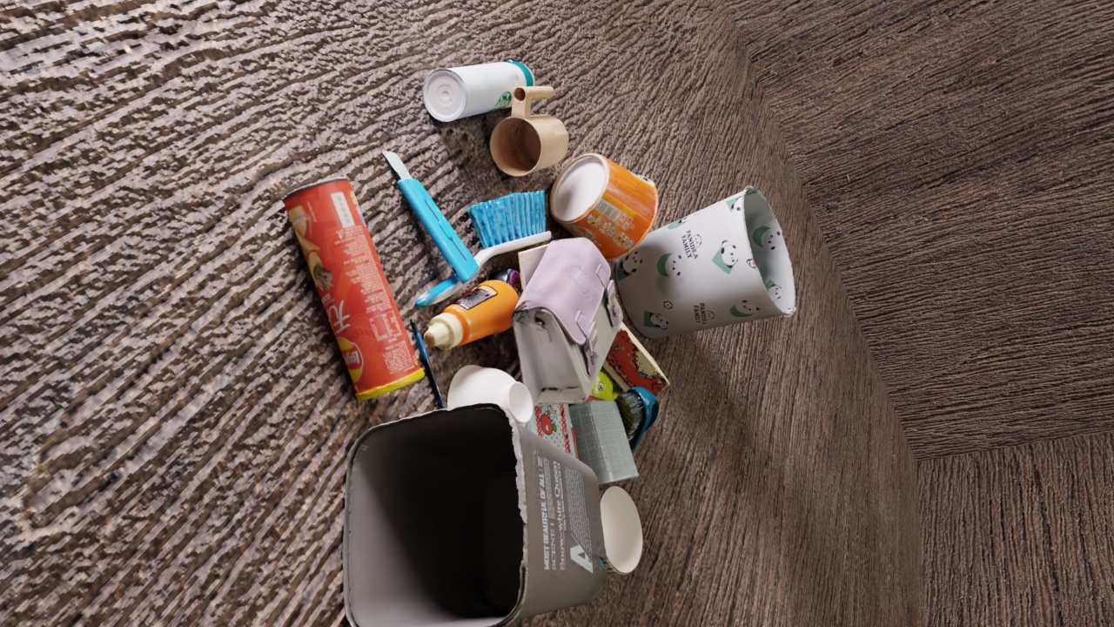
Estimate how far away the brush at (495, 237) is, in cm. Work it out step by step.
Edge pixels: (415, 300), (547, 225)
Real size across the line of sight ≈ 19.6 cm
Size in the image = √((547 − 415)² + (300 − 225)²) = 152 px
Focal length ≈ 800 px
Distance = focal length × real size ÷ size in the image = 800 × 19.6 ÷ 152 = 103.2 cm
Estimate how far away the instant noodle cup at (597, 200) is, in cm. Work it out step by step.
Edge pixels: (562, 171), (648, 233)
Real size across the line of sight ≈ 16.6 cm
Size in the image = √((648 − 562)² + (233 − 171)²) = 106 px
Distance = focal length × real size ÷ size in the image = 800 × 16.6 ÷ 106 = 125.3 cm
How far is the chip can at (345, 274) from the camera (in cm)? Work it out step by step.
Edge pixels: (314, 182), (393, 390)
Real size across the line of sight ≈ 22.2 cm
Size in the image = √((393 − 314)² + (390 − 182)²) = 222 px
Distance = focal length × real size ÷ size in the image = 800 × 22.2 ÷ 222 = 80.0 cm
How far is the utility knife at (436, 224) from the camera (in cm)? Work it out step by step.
Edge pixels: (384, 152), (472, 277)
Real size across the line of sight ≈ 18.1 cm
Size in the image = √((472 − 384)² + (277 − 152)²) = 153 px
Distance = focal length × real size ÷ size in the image = 800 × 18.1 ÷ 153 = 94.6 cm
